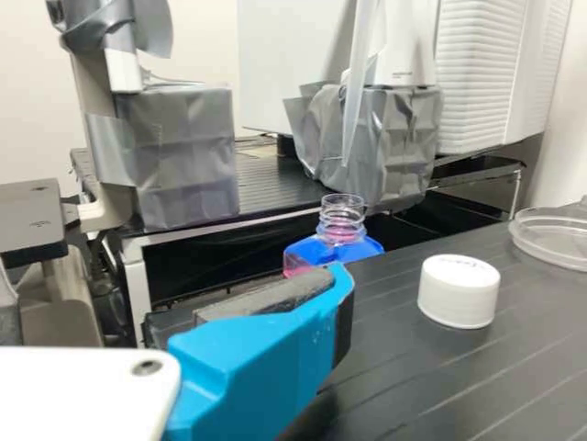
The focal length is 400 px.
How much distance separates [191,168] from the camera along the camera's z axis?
13.28 inches

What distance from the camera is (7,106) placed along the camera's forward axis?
0.80 m

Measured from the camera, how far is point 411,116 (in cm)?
40.4

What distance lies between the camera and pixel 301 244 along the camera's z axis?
13.07 inches

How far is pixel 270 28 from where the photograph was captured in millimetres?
598

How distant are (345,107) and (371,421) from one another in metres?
0.31

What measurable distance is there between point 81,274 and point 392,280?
0.27 meters

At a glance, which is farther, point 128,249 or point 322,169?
point 322,169

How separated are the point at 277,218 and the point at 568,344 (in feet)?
0.87

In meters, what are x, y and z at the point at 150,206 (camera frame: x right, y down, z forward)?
(-0.117, -0.012, 0.329)

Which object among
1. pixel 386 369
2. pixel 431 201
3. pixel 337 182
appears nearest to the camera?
pixel 386 369

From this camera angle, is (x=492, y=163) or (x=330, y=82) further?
(x=492, y=163)

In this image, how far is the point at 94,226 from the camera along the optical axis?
34.0 cm

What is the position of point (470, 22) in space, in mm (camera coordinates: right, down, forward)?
(178, -199, 407)

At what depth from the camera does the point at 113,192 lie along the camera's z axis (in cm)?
33.6

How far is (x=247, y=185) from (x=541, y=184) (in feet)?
1.67

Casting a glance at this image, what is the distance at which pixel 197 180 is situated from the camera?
34.3cm

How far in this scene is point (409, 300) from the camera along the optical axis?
23.9 centimetres

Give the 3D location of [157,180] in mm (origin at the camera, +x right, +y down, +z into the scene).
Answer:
(-110, -33, 326)

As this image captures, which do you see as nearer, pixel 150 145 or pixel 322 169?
pixel 150 145

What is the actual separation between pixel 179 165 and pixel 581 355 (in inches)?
11.48

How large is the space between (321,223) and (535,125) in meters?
0.46

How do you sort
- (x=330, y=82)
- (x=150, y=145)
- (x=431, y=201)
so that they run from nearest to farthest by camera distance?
(x=150, y=145) → (x=330, y=82) → (x=431, y=201)
